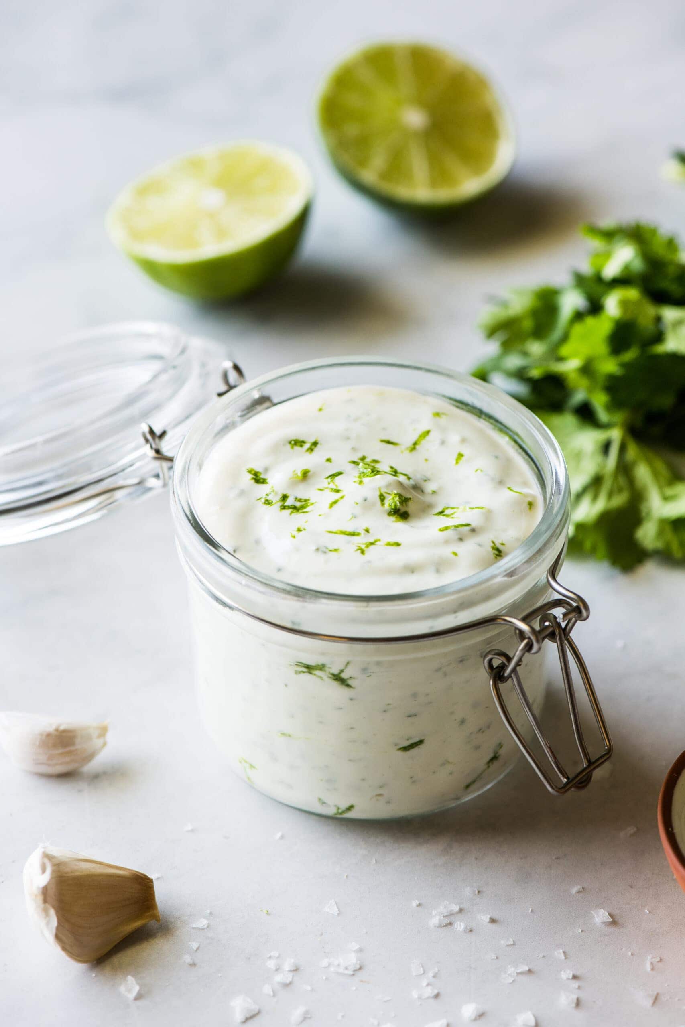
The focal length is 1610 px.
Query: How far back from the lens is the garlic clove at (85,901) (cm)?
Result: 34.5 centimetres.
Query: How far back from the lens is the glass jar (cm)?
Result: 33.2 centimetres.
Query: How far back from the lens is the metal wire bail clasp (cm)?
Result: 34.6 centimetres.
Query: How far back from the lens is the surface at (406,396) (cm)?
Result: 39.0 centimetres.
Query: How far back from the lens is the surface at (138,845) (cm)?
Result: 37.1 centimetres.
